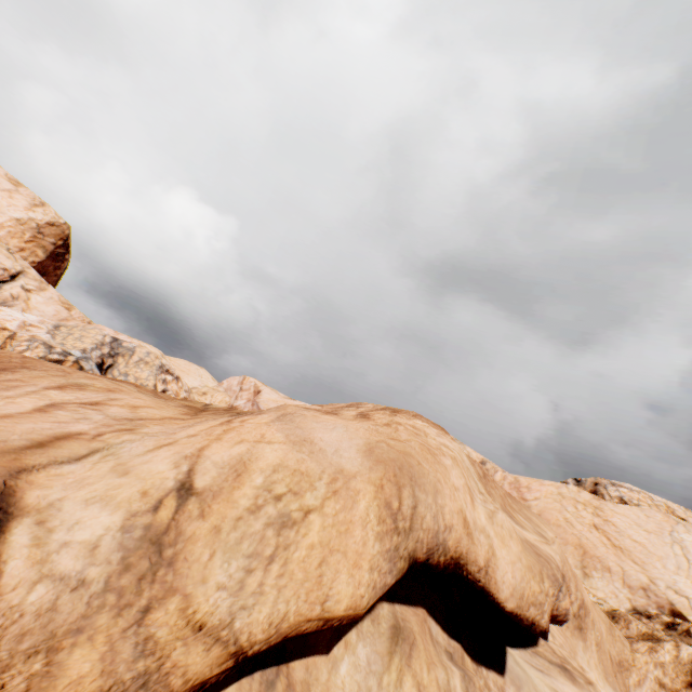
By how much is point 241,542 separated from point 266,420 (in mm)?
2322

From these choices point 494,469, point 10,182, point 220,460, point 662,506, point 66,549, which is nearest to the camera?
point 66,549

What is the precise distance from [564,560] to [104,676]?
10729 mm

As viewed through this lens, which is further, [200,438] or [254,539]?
[200,438]

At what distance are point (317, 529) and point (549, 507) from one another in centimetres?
2869

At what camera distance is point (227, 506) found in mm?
3713

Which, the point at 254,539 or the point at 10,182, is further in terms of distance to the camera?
the point at 10,182

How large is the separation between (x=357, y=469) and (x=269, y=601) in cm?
183

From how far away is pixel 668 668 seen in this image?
400 inches

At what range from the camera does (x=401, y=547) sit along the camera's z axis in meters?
4.46

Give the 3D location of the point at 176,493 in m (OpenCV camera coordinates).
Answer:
(-1.83, 1.59, 3.74)

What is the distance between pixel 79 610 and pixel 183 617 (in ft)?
2.61

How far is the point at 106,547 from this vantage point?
3.07 metres

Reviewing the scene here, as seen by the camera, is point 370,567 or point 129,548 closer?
point 129,548

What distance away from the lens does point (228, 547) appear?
3.44 metres

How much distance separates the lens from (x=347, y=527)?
13.5 feet

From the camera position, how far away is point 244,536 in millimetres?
3549

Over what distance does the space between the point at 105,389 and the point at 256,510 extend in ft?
14.2

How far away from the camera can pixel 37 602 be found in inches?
105

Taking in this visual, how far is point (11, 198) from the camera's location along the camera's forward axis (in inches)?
2037

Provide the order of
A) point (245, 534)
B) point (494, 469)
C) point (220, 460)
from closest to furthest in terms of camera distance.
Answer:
point (245, 534), point (220, 460), point (494, 469)

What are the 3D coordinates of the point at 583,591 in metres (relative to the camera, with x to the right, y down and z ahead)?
(6.70, 6.94, 9.77)

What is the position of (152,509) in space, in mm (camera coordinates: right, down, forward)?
(-1948, 1653, 3492)
